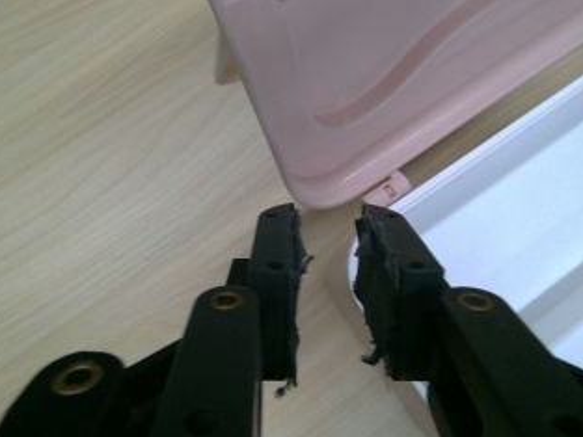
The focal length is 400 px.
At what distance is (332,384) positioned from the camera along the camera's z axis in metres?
0.27

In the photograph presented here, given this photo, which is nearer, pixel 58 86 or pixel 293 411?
pixel 293 411

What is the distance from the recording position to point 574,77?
0.31 meters

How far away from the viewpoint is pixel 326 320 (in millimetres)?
279

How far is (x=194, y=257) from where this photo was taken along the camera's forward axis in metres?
0.28

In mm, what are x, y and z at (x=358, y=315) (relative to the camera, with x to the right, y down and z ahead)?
(46, 66, 276)

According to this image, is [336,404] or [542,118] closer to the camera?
[542,118]

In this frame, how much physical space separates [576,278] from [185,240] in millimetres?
234

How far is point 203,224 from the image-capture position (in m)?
0.29

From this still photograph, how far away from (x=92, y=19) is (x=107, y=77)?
53 mm

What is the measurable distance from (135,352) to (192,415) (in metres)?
0.25

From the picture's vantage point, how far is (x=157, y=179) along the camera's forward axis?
0.968 ft

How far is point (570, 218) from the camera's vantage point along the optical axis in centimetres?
19.7

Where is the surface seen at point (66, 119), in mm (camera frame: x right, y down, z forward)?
(-170, -74, 302)

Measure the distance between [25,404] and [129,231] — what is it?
0.25m

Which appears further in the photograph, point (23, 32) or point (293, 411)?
point (23, 32)

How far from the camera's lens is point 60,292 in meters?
0.28

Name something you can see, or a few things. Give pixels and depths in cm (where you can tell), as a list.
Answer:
- lid [421,79]
- white tray [552,229]: 19.8 cm
